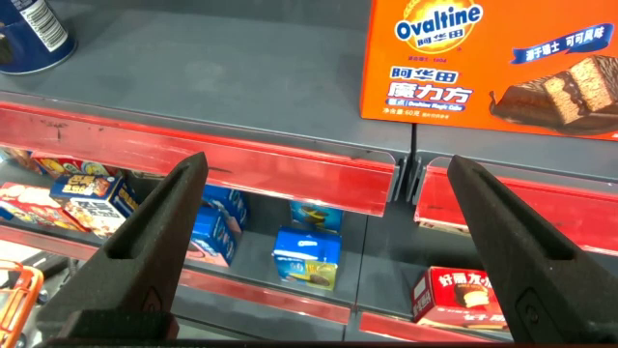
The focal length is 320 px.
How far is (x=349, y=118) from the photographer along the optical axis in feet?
0.762

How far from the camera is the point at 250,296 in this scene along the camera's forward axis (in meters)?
0.600

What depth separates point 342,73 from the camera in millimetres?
261

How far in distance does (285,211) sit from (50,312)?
588mm

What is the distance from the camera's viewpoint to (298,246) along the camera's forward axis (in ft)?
1.576

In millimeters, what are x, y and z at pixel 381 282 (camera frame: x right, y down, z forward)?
(138, 200, 572)

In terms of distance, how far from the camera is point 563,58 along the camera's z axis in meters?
0.167

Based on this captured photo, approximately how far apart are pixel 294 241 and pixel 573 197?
1.171 ft

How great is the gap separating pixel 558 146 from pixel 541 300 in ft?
0.586

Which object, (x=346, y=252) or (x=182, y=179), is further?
(x=346, y=252)

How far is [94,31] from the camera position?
31.6 centimetres

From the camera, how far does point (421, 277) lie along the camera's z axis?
1.670 ft

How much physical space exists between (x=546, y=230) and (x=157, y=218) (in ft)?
0.350

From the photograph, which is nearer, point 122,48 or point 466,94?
point 466,94

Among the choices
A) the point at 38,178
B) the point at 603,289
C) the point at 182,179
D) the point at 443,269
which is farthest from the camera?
the point at 38,178

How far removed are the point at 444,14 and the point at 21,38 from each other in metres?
0.320

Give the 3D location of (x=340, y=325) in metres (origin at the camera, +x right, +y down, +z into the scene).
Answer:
(0.065, 0.286, 0.590)

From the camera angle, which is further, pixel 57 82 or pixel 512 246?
pixel 57 82

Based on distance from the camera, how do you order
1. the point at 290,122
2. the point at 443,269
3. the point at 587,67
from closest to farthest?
the point at 587,67 < the point at 290,122 < the point at 443,269

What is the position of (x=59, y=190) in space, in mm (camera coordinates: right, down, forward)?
(-405, 31, 519)

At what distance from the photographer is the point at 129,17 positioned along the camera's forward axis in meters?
0.327

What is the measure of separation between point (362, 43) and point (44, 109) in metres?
0.270

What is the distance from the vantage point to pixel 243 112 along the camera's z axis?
24.1 centimetres
